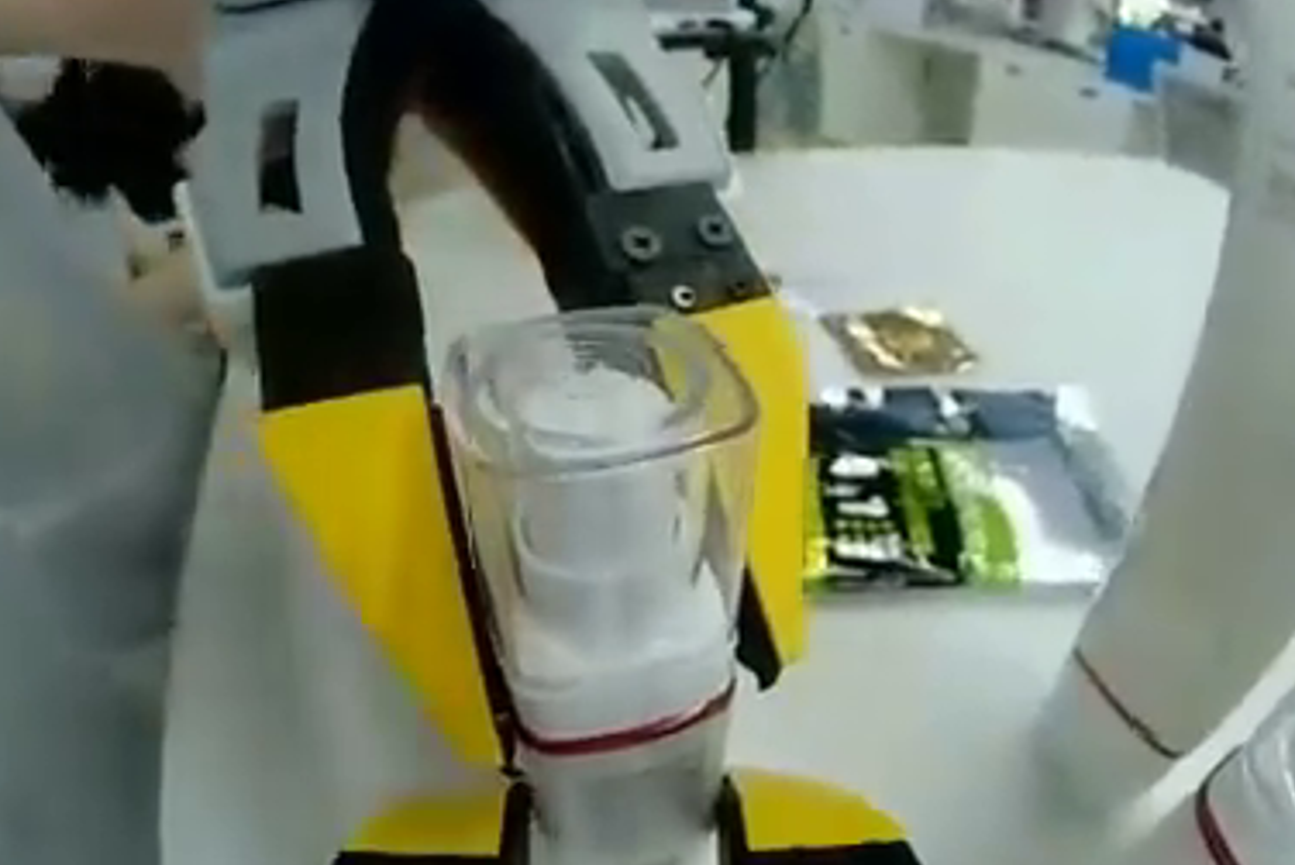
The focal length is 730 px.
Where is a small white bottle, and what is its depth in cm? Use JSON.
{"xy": [604, 425], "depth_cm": 6.8}
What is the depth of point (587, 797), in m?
0.088
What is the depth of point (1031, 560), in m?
0.207
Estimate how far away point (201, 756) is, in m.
0.163
